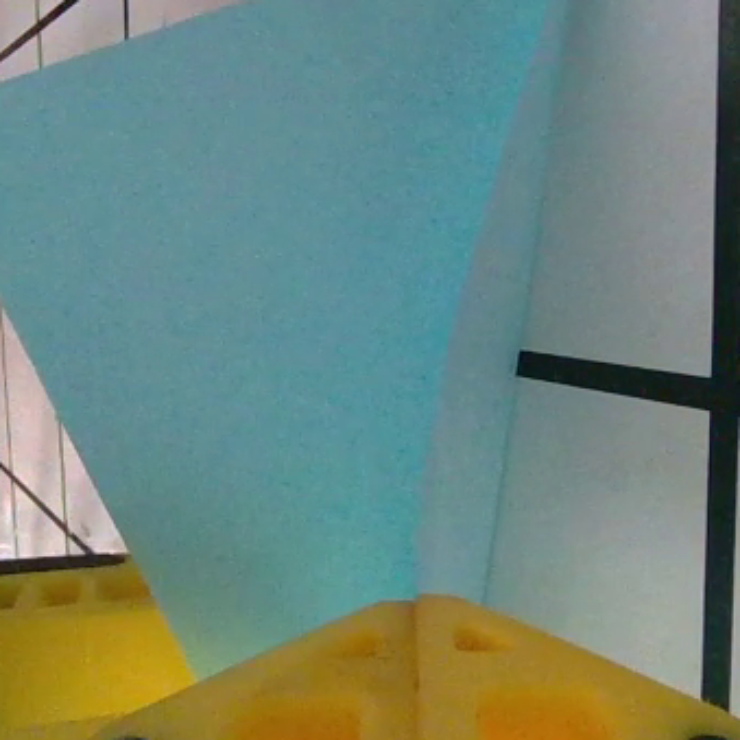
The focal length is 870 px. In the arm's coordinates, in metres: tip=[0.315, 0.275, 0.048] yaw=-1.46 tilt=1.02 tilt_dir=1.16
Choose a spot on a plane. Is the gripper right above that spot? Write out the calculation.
Plane: at (265, 276)
Spot straight below the gripper: (636, 580)
Error right in the image ≈ -0.044 m
Error up in the image ≈ 0.041 m
Image right, in the arm's axes = (cos(yaw), sin(yaw)) = (cos(-1.46), sin(-1.46)) = (0.111, -0.994)
Image up, in the arm's axes = (-sin(yaw), cos(yaw)) = (0.994, 0.111)
Move = error right × image right + error up × image up = -0.044 × (0.111, -0.994) + 0.041 × (0.994, 0.111) = (0.036, 0.048) m
Target = tip + move = (0.315, 0.275) + (0.036, 0.048) = (0.351, 0.323) m
Distance to move = √(0.036² + 0.048²) = 0.060 m
Lined up (within 0.02 m)? 0.060 ≥ 0.02, so no
